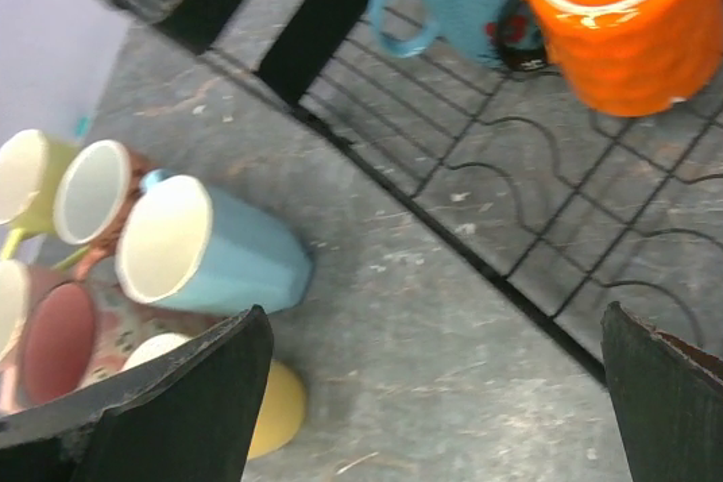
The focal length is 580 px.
Q: what sideways direction should the light blue cup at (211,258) move in to be centred in the image horizontally?
A: Right
Q: which direction does the light blue cup need to be dragged to reach the yellow mug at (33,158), right or left?
A: Left
Q: is the light blue cup narrow enough for a gripper opening of 6 in? Return a boolean.
A: True
Q: If the robot picked up the light blue cup and carried it over to the yellow mug, would it move up or down in the image?
A: Up
